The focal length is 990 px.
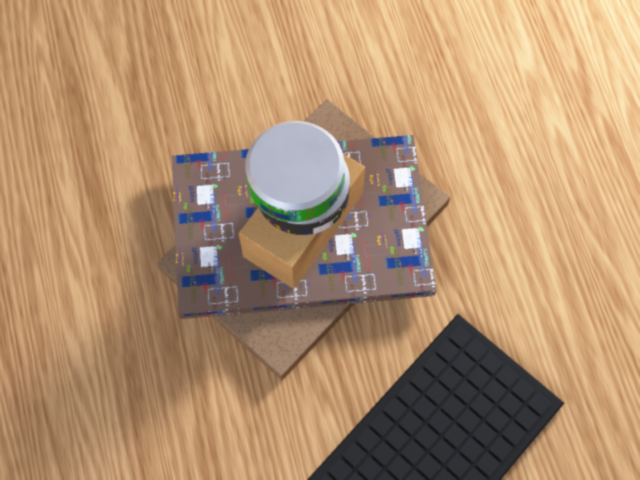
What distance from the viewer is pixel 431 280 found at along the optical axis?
94.3 cm

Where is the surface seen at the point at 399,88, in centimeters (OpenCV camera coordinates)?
(8.6, -16.3, 106.2)

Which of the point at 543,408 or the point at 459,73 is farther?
the point at 459,73

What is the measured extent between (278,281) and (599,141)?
375 mm

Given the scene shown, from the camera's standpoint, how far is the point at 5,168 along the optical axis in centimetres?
102.8

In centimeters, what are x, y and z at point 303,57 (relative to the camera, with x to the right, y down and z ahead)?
(-1.8, -19.9, 107.7)

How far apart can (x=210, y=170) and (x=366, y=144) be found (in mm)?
159

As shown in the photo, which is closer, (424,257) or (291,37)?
(424,257)

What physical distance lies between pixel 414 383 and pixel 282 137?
0.264m

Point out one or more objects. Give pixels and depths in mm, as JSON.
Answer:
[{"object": "book", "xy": [345, 267], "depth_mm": 948}]

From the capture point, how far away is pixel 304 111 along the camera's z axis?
1052 mm

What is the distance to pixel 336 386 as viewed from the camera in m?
0.942

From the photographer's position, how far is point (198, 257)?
0.953 meters

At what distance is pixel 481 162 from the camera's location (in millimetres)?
1029

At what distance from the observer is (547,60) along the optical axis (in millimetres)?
1074

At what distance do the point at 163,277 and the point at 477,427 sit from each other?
0.339 m

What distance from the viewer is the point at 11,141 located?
104.0cm

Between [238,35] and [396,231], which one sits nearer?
[396,231]
